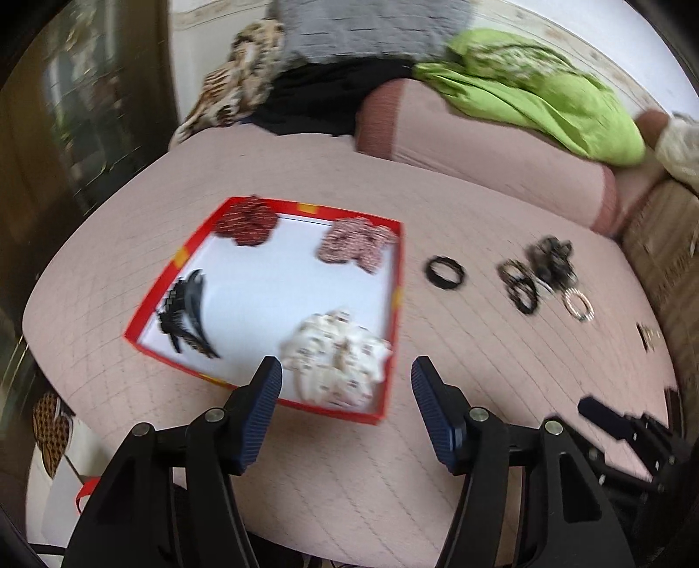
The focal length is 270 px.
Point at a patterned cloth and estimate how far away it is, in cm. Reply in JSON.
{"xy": [236, 88], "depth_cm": 57.8}
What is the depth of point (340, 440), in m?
0.199
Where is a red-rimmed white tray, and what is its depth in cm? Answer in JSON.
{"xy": [153, 297], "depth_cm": 24.5}
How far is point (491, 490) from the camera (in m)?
0.044
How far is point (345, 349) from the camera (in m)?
0.218
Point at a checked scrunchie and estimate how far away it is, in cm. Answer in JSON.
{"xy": [356, 245], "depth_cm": 31.6}
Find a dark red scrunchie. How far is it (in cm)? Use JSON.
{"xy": [247, 221], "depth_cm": 32.4}
